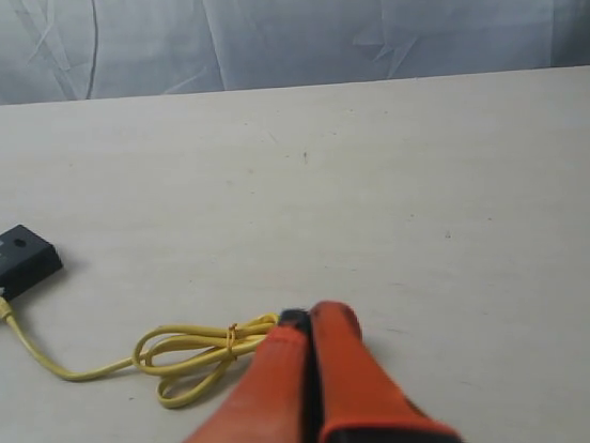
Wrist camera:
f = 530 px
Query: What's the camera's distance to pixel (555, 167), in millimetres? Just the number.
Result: 462
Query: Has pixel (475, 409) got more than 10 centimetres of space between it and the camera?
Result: yes
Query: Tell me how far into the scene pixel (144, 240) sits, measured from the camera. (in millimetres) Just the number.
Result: 453
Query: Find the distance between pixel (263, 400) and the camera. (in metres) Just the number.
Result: 0.080
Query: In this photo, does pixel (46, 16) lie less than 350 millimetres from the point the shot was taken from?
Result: no
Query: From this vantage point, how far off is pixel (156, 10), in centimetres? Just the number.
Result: 78.6
